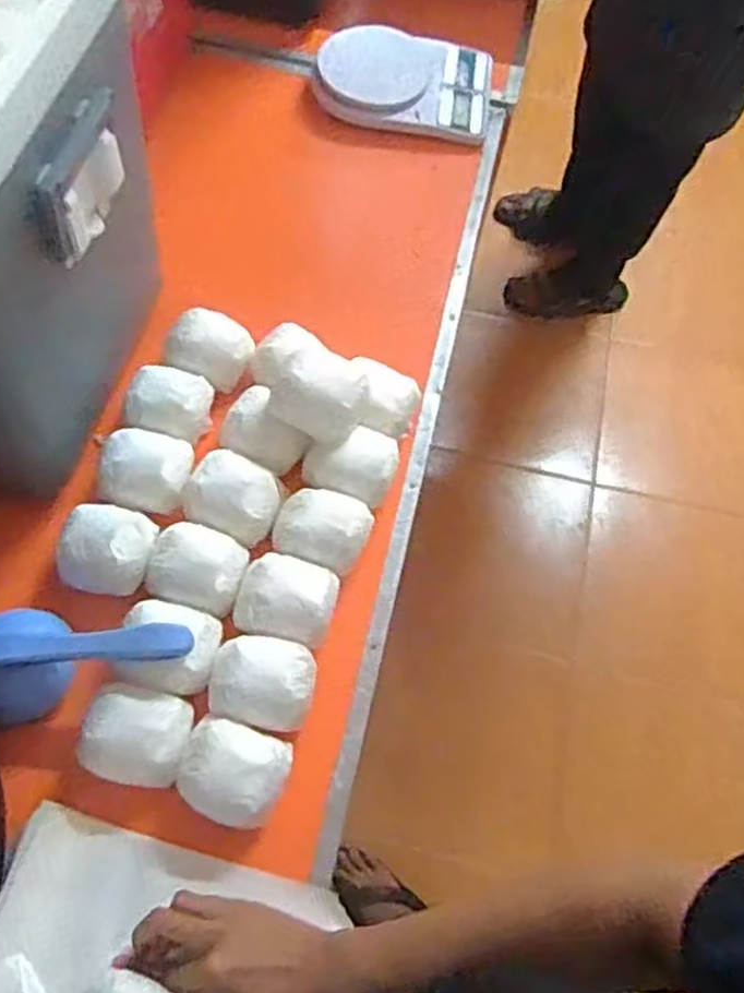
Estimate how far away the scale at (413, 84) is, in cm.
98.7
